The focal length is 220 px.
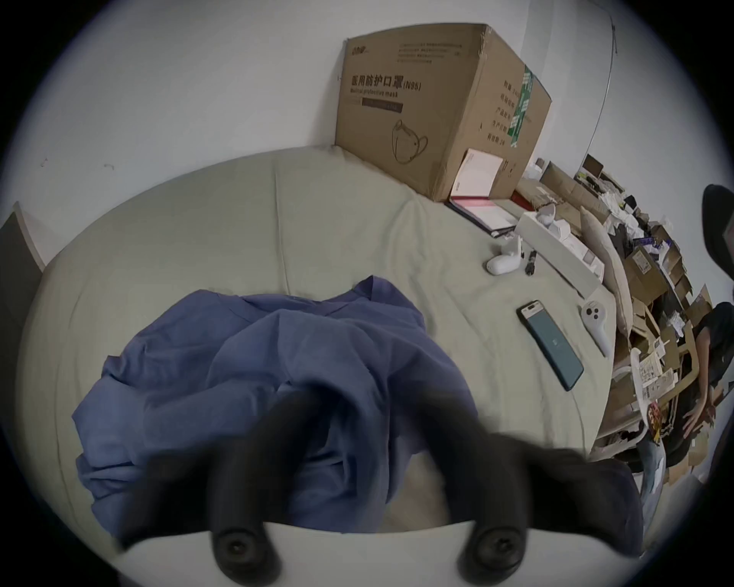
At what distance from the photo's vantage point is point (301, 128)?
680 millimetres

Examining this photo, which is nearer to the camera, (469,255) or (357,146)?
(469,255)

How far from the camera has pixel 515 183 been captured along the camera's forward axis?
67.0 cm

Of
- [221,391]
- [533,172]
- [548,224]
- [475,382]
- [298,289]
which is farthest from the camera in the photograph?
[533,172]

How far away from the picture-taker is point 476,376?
225 mm

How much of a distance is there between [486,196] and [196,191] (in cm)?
87.7

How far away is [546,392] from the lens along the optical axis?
21.5 cm

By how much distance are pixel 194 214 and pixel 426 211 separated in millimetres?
518

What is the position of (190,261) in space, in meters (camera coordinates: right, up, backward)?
(-0.277, 0.051, -0.268)

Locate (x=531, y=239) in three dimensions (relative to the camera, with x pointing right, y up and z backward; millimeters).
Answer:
(439, 146, -462)

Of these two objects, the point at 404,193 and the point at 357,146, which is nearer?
the point at 404,193

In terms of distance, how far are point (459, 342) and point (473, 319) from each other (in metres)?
0.05

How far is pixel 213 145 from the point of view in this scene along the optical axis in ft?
1.72

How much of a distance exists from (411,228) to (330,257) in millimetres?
177

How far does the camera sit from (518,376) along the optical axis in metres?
0.23

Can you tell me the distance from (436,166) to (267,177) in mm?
438

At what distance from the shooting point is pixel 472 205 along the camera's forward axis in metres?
0.52

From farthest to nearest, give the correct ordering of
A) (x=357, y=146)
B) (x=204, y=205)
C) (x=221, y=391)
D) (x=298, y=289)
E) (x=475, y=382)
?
1. (x=357, y=146)
2. (x=204, y=205)
3. (x=298, y=289)
4. (x=475, y=382)
5. (x=221, y=391)

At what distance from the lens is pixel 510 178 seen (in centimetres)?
62.3

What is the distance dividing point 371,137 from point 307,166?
0.25 metres

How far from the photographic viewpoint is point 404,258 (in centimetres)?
33.6

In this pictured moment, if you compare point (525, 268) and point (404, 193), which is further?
point (404, 193)

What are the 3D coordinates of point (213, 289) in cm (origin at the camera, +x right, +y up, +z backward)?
(-20.3, 0.6, -24.3)
